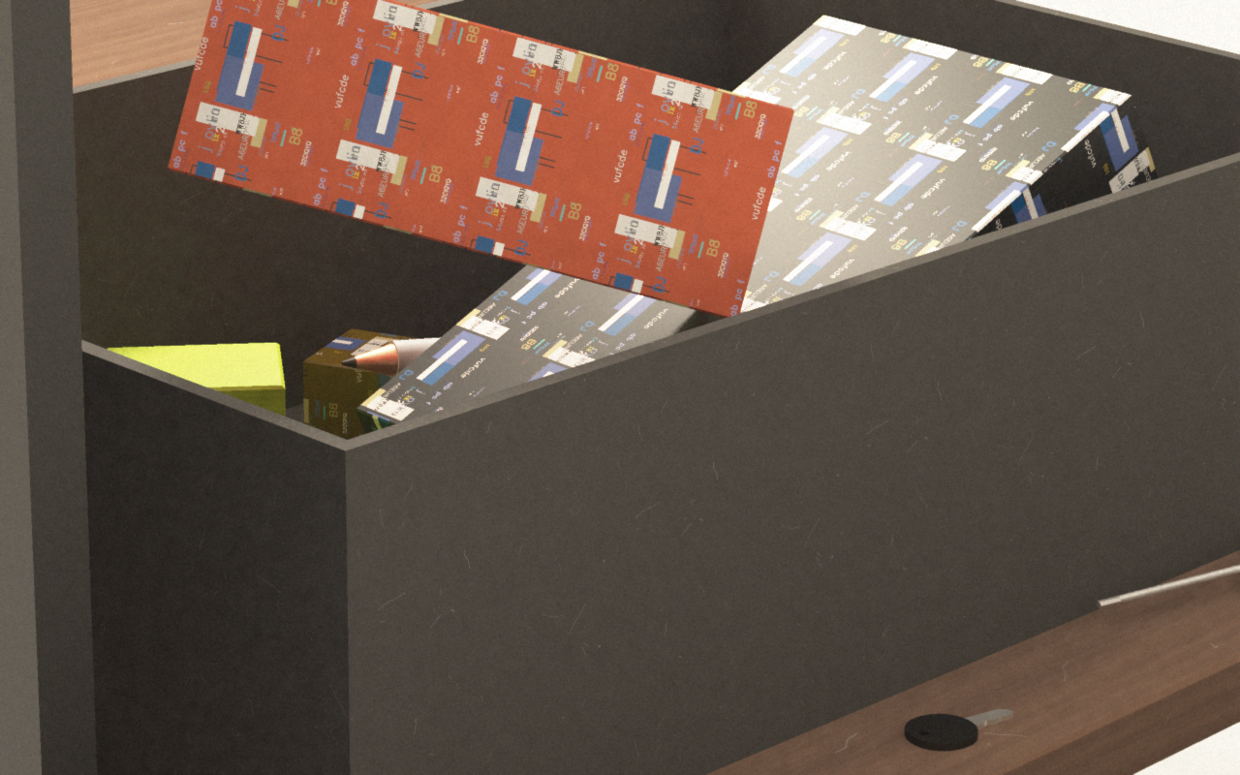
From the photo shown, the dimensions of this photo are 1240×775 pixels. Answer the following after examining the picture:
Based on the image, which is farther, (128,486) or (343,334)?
(343,334)

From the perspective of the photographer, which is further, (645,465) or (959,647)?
(959,647)

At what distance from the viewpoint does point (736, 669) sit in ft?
5.239

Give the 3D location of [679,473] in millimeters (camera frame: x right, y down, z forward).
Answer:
(21, 30, 1548)

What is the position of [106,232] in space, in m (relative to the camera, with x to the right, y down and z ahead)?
(-0.216, -0.065, 1.852)

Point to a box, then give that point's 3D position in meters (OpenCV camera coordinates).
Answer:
(486,143), at (-0.049, -0.089, 1.609)

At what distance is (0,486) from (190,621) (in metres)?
0.296

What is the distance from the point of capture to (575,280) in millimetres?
1823

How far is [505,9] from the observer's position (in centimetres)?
198.8

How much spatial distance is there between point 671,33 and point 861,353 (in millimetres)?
496

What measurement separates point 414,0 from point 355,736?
1.222m

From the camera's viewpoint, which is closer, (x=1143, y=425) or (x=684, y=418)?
(x=684, y=418)

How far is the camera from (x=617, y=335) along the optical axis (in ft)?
5.840

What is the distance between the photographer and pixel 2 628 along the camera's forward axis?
48.61 inches

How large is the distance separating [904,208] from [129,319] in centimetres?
33.9

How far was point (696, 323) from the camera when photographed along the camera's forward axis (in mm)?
1768

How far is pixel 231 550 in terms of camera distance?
58.41 inches

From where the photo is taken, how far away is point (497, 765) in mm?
1517
